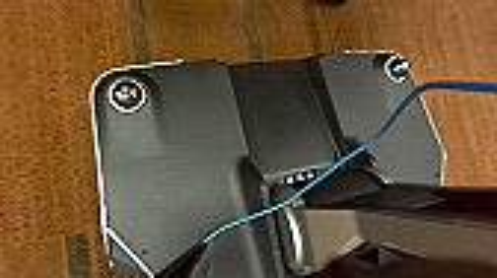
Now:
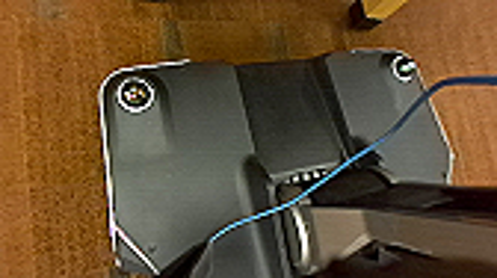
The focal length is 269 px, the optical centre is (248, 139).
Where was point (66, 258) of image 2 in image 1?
[17, 224]
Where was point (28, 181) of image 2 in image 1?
out of view
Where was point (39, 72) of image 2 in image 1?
out of view
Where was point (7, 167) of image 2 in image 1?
out of view
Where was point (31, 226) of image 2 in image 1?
out of view
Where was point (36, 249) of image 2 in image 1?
out of view
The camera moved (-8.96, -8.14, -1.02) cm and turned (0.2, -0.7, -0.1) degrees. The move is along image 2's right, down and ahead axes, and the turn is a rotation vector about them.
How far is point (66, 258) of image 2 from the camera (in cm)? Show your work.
Match in image 1: (17, 224)
Lens distortion: small
Corrected for the turn = (17, 224) rotated by (-0.2, 0.7, 0.1) degrees = (22, 224)
Parallax in x = 22 - 66 = -44 px
Pixels from centre = 22 - 248 = -226 px
Depth = (focal length · move right - pixels from centre · move ahead) / parallax = (269 · (-8.96) - (-226) · (-1.02)) / (-44) = (-2410.24 - 230.52) / (-44) = -2640.76 / (-44) = 60.0 cm
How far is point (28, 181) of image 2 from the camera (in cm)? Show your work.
Match in image 1: out of view, so can't triangulate
Depth ≈ 60.9 cm
